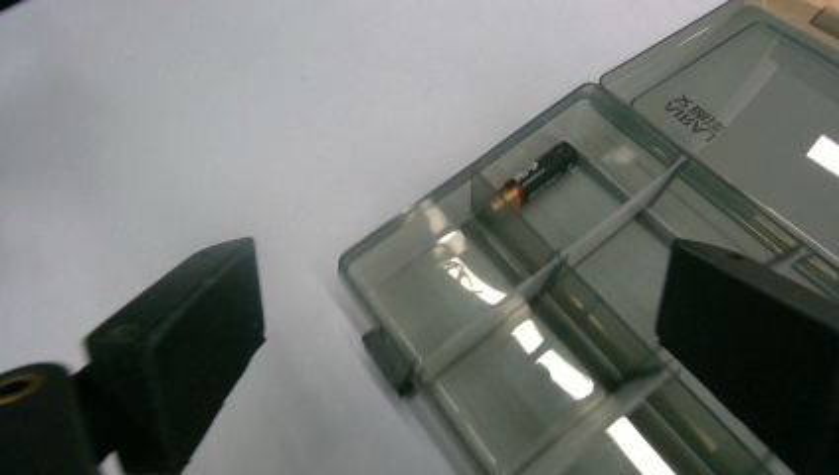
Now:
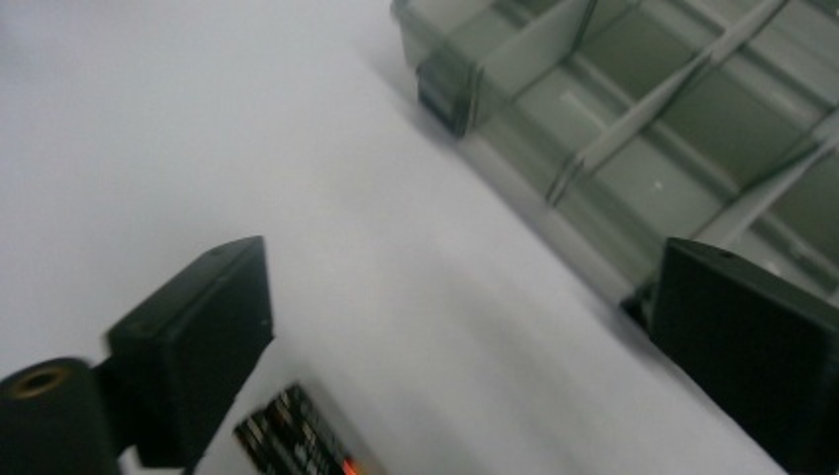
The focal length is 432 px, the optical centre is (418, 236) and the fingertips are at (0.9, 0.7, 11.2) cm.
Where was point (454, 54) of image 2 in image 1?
[392, 342]
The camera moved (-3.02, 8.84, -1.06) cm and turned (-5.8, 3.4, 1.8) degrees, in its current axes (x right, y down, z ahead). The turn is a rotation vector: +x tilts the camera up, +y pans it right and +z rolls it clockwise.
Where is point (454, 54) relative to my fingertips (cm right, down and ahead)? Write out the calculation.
Same point in image 1: (392, 342)
Lens distortion: small
With the camera's turn undone = (392, 342) rotated by (5.8, -3.4, -1.8) degrees = (370, 298)
Parallax in y = 298 − 54 = 244 px
Pixels from centre = 298 − 236 = 62 px
Depth = (focal length × move down − pixels from centre × move ahead) / parallax = (432 × 8.84 − 62 × (-1.06)) / 244 = (3818.88 − (-65.72)) / 244 = 3884.6 / 244 = 15.9 cm
Right of the camera = (x − centre x) × depth / focal length = (454 − 418) × 15.9 / 432 = 1.3 cm
Down from the camera = (y − centre y) × depth / focal length = (54 − 236) × 15.9 / 432 = -6.7 cm
Offset = (right, down, depth) − fingertips = (1.3, -6.7, 15.9) − (0.9, 0.7, 11.2) = (0.4, -7.4, 4.7) cm
Between the fingers? no
